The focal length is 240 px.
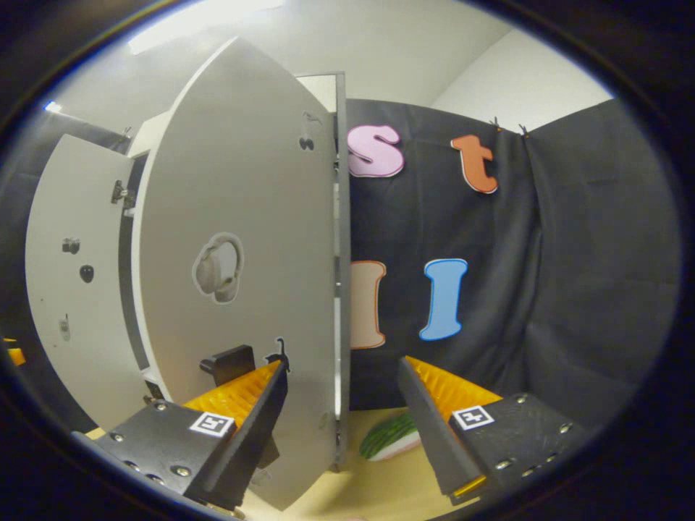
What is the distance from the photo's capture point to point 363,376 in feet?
2.425

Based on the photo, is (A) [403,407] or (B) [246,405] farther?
(A) [403,407]

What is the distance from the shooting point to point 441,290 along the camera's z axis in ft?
2.409

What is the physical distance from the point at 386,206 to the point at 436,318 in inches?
18.06

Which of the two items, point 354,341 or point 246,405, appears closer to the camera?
point 246,405

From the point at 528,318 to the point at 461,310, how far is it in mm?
367

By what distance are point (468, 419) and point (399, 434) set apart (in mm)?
644

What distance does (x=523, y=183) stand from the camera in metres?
0.721

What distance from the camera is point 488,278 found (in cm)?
73.4

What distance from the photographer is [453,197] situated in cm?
72.5

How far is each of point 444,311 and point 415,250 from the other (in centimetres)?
26.5

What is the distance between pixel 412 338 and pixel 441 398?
0.715 meters

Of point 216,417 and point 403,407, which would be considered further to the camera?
point 403,407

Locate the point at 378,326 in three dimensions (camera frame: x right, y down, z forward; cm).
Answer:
(10.6, 24.7, 73.0)

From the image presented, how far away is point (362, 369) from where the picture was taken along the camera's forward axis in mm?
737

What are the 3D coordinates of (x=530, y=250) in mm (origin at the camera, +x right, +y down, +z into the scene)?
(738, -54, 721)

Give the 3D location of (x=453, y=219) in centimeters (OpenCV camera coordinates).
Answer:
(36.5, -16.0, 72.6)

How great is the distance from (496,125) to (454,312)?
987mm

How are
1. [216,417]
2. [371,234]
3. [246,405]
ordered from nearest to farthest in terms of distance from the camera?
[216,417], [246,405], [371,234]

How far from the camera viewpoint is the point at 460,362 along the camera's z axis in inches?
29.53

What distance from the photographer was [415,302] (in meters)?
0.733

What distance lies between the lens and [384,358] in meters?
0.739

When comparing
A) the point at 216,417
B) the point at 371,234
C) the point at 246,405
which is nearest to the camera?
the point at 216,417
